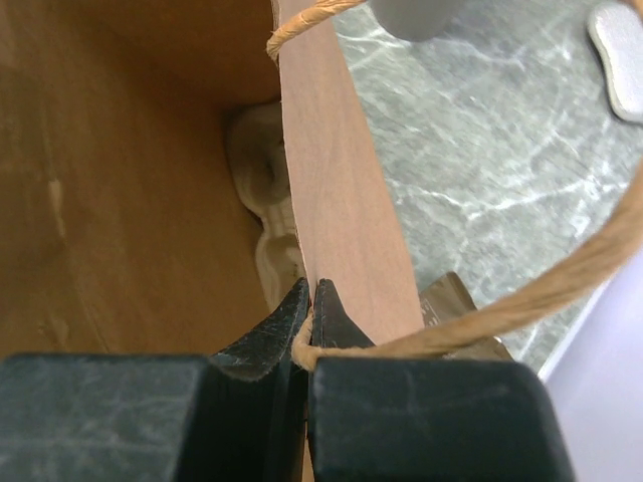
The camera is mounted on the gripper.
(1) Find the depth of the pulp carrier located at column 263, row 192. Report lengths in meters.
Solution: 0.39
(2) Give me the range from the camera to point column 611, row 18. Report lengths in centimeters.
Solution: 48
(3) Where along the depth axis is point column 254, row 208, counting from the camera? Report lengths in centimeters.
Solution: 39
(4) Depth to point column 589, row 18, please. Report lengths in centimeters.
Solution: 49
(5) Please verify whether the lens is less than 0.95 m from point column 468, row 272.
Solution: yes
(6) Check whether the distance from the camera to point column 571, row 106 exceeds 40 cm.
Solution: yes
